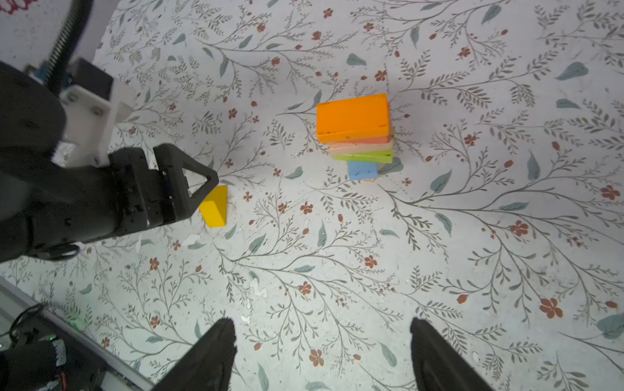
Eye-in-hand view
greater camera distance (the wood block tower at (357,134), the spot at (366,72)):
the spot at (366,72)
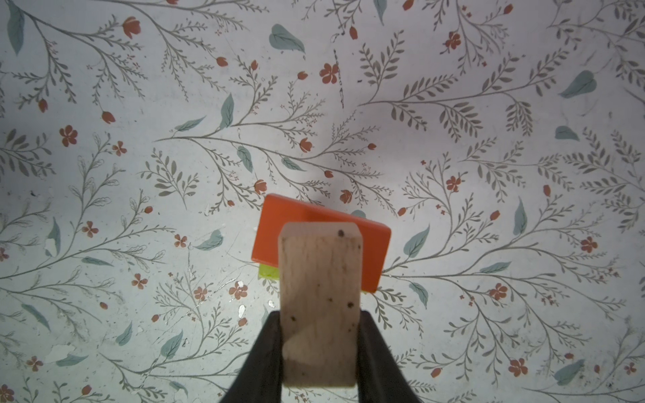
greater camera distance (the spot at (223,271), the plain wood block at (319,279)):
the spot at (223,271)
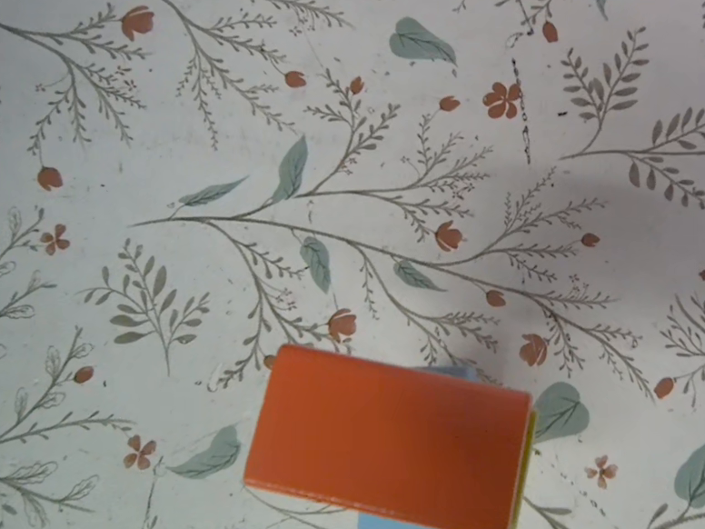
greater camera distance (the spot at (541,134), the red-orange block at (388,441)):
the spot at (541,134)
